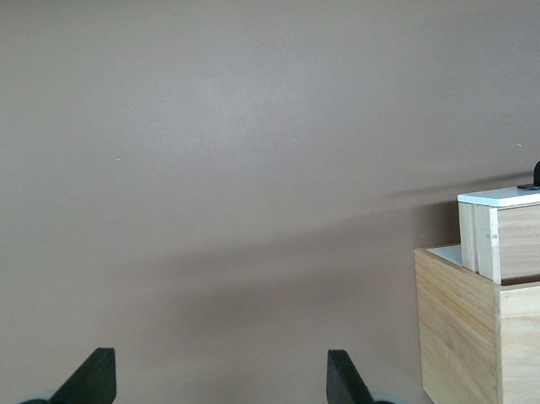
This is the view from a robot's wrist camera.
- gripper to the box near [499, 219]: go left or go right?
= right
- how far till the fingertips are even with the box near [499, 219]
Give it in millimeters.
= 231
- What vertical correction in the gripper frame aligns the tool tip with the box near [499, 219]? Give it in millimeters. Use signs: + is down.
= -44
